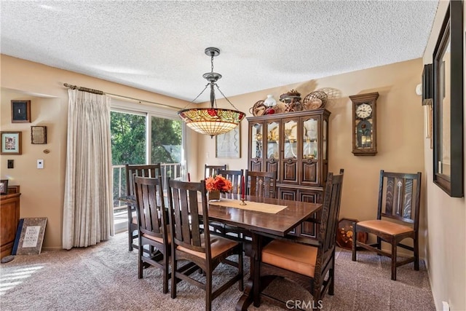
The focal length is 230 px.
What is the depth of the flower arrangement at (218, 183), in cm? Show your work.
Opposite edges: (205, 183), (231, 183)
Real span ≈ 28.6 cm
Span in the image = 231 - 205 = 26 px
Depth = focal length * real span / span in the image = 230 * 28.6 / 26 = 253.0 cm
